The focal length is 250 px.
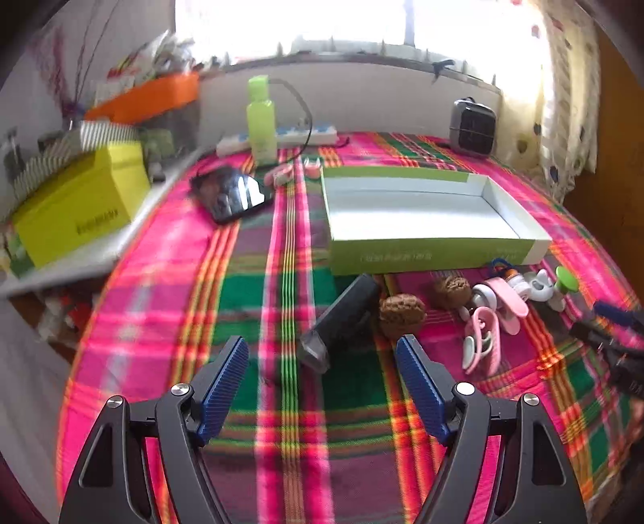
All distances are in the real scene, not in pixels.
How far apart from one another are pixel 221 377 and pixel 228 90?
0.701m

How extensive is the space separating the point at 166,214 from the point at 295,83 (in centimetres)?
49.5

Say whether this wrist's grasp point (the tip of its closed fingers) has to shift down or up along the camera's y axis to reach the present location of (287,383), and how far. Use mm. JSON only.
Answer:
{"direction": "down", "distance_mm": 31}

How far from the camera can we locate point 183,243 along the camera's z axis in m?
0.239

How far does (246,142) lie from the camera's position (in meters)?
0.446

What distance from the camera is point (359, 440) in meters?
0.112

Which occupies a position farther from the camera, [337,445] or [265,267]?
[265,267]

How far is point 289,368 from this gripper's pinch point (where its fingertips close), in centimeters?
3.4

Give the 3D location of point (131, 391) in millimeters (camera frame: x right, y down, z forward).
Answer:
(-137, 85, 124)

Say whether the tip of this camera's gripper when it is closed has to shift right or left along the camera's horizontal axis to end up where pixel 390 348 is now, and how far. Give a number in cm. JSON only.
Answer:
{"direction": "right", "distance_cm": 4.5}

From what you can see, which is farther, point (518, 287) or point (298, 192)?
point (298, 192)

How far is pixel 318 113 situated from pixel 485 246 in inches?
23.29

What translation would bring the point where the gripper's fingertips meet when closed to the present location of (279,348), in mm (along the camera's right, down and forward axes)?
(-27, 14, 25)

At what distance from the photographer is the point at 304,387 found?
0.137m

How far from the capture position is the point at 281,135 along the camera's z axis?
1.478 ft

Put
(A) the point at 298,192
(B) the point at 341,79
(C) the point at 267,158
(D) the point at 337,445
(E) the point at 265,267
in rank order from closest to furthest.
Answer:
(D) the point at 337,445
(E) the point at 265,267
(A) the point at 298,192
(C) the point at 267,158
(B) the point at 341,79

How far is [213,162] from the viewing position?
17.01 inches

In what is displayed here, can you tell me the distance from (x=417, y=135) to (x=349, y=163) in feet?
1.109

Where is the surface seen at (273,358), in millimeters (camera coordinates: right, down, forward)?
(-31, 54, 150)

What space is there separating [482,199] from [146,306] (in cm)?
42.9

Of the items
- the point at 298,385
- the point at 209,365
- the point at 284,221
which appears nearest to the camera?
the point at 209,365

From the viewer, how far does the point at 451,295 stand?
0.507ft

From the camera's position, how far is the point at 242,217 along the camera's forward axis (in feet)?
0.877

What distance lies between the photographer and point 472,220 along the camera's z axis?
0.254m

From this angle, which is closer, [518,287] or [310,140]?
[518,287]

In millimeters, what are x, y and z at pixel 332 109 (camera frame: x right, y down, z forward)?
(29, -448, 571)

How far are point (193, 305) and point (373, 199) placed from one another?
0.735ft
